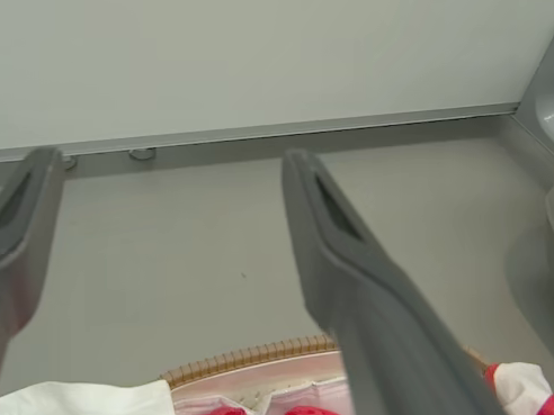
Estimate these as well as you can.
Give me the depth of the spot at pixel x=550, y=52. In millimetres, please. Roughly 781 millimetres.
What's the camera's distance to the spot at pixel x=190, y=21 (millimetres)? Depth: 567 millimetres.
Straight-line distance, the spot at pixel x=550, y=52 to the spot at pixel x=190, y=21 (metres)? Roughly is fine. About 0.49 metres apart.
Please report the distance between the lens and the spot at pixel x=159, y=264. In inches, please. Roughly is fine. The spot at pixel x=159, y=264 sits about 25 inches away.
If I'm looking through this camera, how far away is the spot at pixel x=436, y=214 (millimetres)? Roughly 767 millimetres.
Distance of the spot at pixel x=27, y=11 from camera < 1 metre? yes
